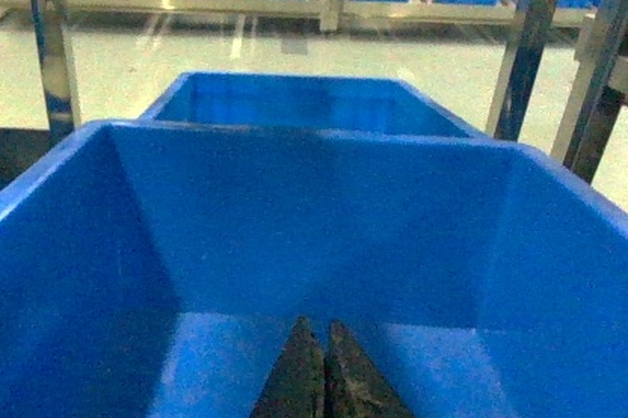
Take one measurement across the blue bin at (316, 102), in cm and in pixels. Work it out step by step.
True size ~ 34.5 cm
Endpoints: (163, 94), (448, 110)
Apparent size = sqrt((448 - 163)**2 + (110 - 94)**2) = 285 px
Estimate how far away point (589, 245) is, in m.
0.361
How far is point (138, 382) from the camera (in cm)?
45.4
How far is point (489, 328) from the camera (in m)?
0.499
